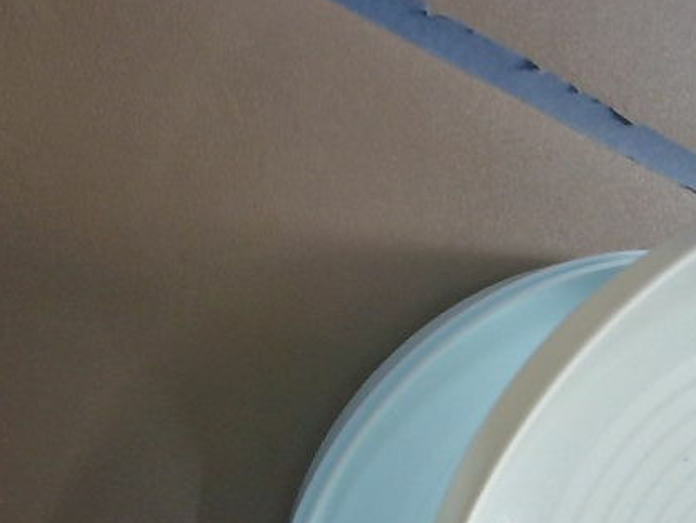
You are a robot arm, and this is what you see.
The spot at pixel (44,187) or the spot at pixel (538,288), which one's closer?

The spot at pixel (44,187).

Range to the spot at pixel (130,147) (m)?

Roughly 0.170 metres.

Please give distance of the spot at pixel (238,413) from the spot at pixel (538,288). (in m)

Roughly 0.082 metres.

